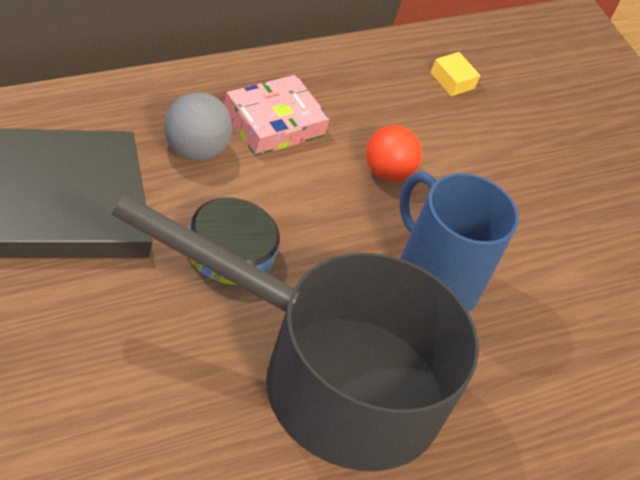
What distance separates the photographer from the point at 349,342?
1402 mm

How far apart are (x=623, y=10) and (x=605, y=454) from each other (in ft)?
6.912

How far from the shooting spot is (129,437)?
1282 mm

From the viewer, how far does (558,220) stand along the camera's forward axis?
158.1 centimetres

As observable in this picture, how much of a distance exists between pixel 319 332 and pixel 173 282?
0.142 metres

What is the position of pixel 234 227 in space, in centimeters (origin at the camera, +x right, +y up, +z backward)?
(-7.9, 1.2, -141.7)

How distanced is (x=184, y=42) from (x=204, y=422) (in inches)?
35.37

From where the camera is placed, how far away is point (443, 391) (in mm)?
1381

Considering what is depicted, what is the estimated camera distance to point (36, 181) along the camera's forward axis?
1407 millimetres

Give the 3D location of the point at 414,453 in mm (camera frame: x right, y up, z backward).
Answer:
(82, -185, -1325)

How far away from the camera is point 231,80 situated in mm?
1597

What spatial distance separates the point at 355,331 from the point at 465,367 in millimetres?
127

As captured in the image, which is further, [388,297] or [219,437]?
[388,297]

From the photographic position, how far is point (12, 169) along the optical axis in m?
1.410

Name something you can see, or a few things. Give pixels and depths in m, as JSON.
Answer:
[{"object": "ball", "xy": [198, 126], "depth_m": 1.460}]

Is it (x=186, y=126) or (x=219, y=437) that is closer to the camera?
(x=219, y=437)

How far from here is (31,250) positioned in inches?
53.94
